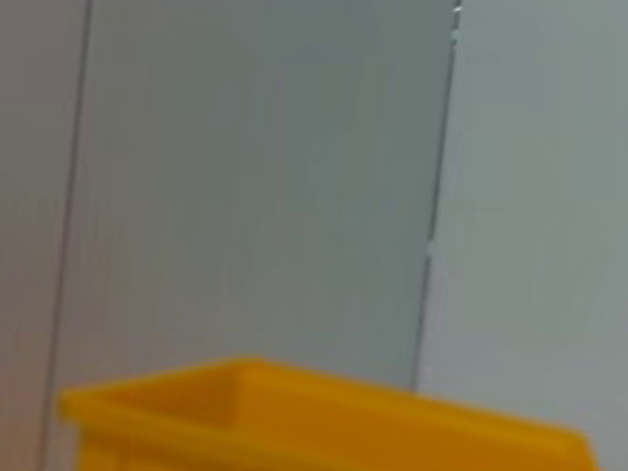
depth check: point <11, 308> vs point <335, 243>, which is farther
Point <335, 243>
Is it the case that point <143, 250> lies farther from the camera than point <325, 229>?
No
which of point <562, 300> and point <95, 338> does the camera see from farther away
Point <562, 300>
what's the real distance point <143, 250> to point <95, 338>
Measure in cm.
5.3cm
